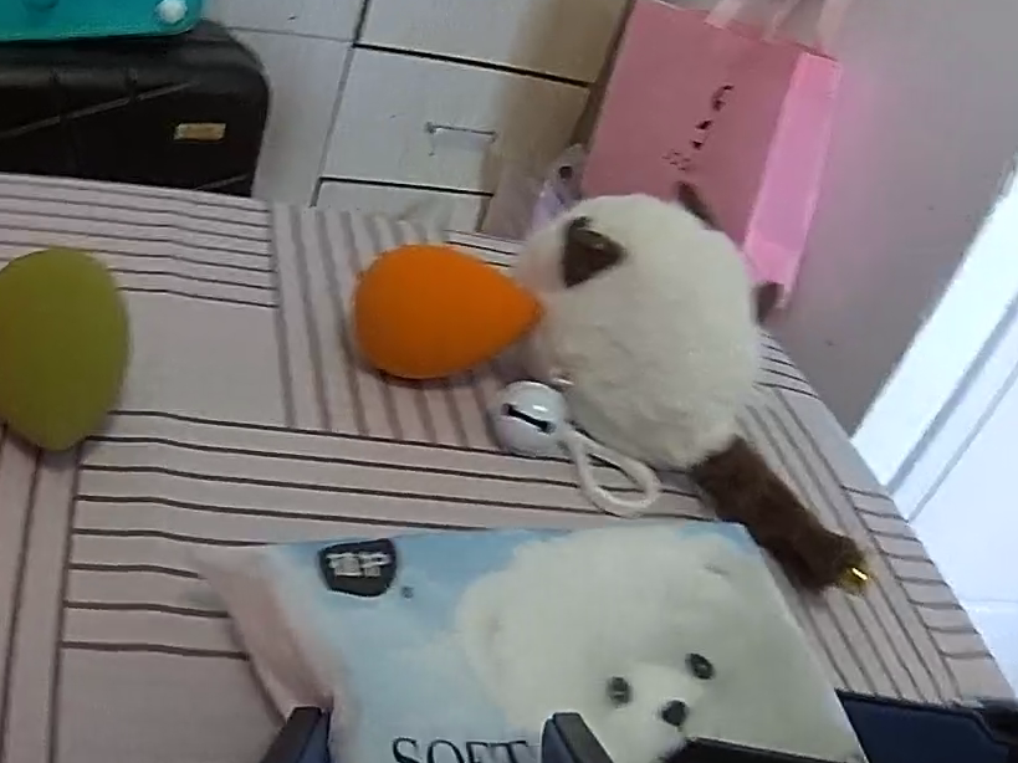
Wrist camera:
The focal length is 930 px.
- Is the orange sponge's width bigger than 7.4 cm? Answer yes or no.
- No.
- The pink paper bag at (720, 103) — depth?
- 80.1 cm.
- Next: overall length of the orange sponge.
- 5.2 cm.
